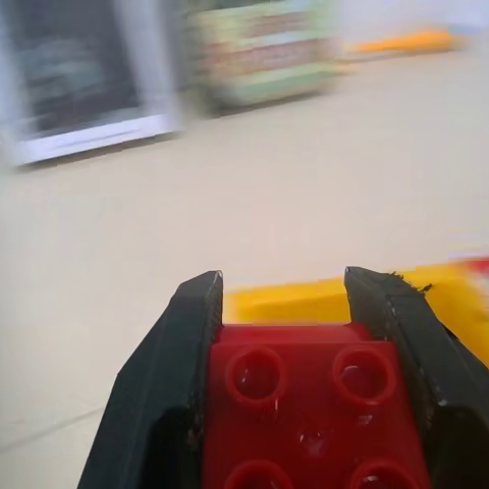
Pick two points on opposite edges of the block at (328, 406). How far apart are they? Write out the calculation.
True size ≈ 3.2 cm
Edge pixels: (208, 406), (410, 406)
Apparent size = 410 − 208 = 202 px
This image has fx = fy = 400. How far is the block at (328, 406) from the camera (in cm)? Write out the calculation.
Distance from the camera = focal length × true size ÷ apparent size = 400 × 3.2 ÷ 202 = 6.3 cm
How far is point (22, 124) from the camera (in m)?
0.411
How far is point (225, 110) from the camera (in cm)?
49.5
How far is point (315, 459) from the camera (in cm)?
6.1
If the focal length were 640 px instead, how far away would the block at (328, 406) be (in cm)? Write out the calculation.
Distance from the camera = focal length × true size ÷ apparent size = 640 × 3.2 ÷ 202 = 10.1 cm
